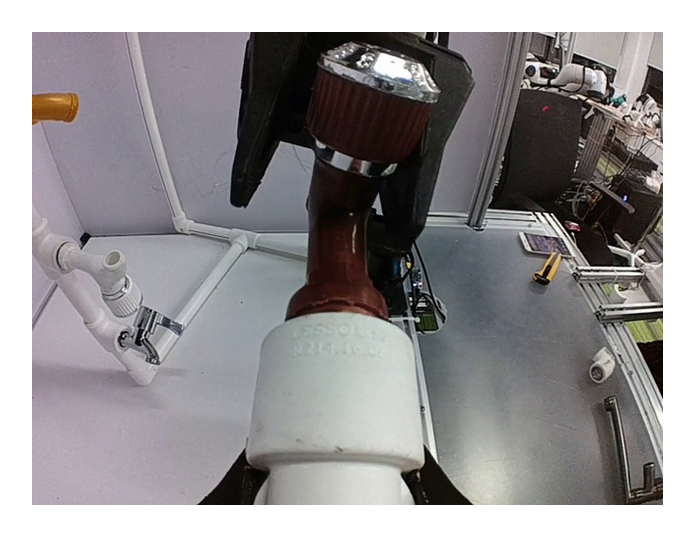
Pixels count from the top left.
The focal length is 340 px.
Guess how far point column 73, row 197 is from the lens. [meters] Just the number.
0.693
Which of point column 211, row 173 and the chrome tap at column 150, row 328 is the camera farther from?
point column 211, row 173
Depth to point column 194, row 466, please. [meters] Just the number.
0.378
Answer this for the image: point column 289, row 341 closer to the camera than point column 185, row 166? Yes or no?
Yes
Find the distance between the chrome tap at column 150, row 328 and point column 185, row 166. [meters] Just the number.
0.421
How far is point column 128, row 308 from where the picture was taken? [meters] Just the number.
0.278
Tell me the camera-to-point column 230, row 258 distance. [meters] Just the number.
0.666
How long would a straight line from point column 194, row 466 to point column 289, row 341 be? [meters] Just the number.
0.453
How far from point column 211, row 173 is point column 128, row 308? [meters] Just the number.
0.465
